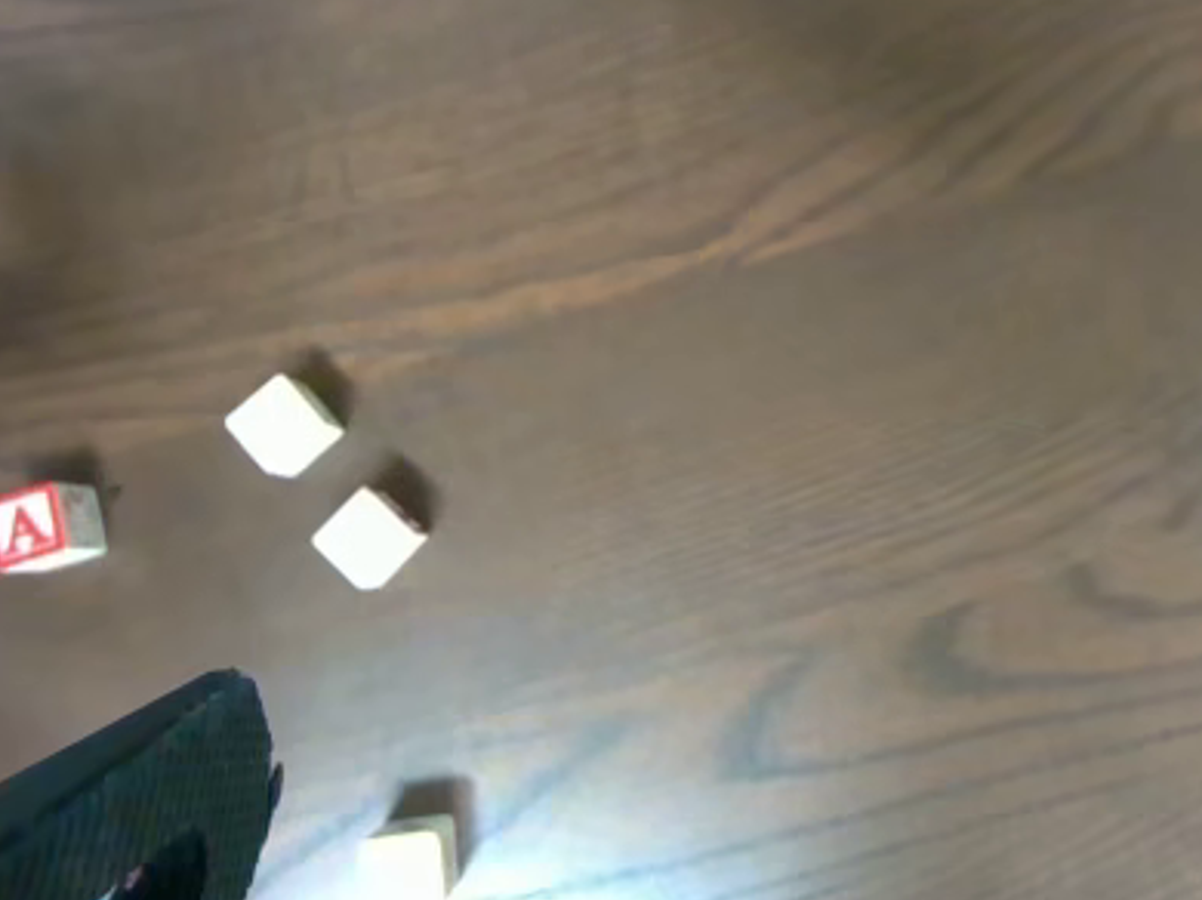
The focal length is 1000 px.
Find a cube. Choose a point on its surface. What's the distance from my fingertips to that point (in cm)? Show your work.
Where the fingertips would meet: pixel (737, 745), depth ≈ 9.5 cm
Cube: pixel (41, 522), depth ≈ 41.0 cm
Ahead = object depth − fingertip depth = 41.0 − 9.5 = 31.5 cm
Right of the fingertips ≈ -28.9 cm
Down from the fingertips ≈ 2.5 cm
Straight-line distance = √(ahead² + right² + down²) = √(31.5² + (-28.9)² + 2.5²) = 42.8 cm
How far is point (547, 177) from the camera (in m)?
0.479
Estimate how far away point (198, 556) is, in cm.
44.0
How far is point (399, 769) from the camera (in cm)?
42.9
